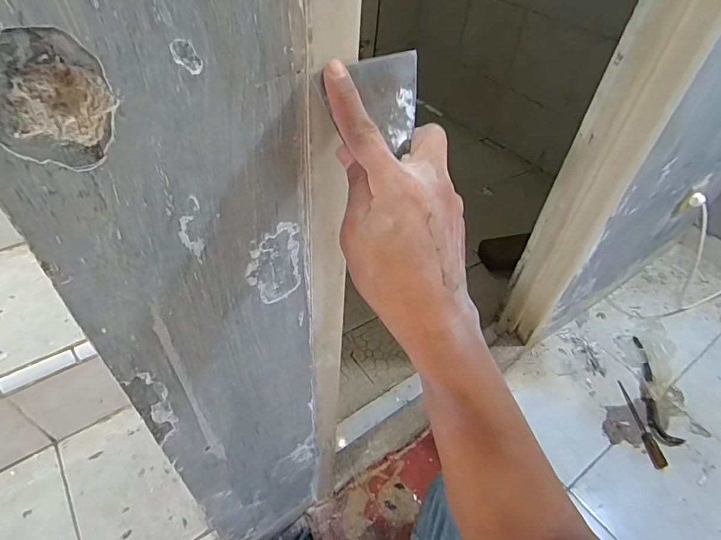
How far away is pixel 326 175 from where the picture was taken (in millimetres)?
321

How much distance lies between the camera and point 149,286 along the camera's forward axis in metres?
0.29

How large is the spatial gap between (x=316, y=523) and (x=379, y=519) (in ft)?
0.40

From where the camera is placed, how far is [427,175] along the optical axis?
0.849 ft

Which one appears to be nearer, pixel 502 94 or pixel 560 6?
pixel 560 6

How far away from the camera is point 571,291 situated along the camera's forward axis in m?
1.04

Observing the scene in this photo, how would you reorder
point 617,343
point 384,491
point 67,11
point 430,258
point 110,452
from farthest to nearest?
point 617,343
point 384,491
point 110,452
point 430,258
point 67,11

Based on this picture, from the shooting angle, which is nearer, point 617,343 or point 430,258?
point 430,258

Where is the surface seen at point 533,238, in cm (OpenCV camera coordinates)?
(41.1, -7.5, 102.4)

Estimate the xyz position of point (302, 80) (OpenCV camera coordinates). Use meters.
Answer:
(-0.036, -0.116, 0.264)

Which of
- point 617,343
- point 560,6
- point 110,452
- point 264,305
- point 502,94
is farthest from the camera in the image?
point 502,94

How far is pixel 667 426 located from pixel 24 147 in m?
1.29

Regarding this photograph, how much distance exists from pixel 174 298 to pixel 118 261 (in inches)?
2.09

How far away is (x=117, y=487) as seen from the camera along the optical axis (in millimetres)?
708

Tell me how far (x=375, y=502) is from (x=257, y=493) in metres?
0.32

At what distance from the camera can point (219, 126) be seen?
0.827 ft

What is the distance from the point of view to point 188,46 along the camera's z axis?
0.21 m

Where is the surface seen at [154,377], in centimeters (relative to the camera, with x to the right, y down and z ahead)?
(-16.8, 8.8, 35.2)

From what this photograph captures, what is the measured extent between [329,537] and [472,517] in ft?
2.00

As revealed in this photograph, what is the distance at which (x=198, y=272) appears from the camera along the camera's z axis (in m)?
0.31

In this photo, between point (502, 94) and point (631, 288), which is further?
point (502, 94)

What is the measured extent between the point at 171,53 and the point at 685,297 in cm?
157.4

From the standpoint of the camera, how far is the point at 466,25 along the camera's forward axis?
2073 mm
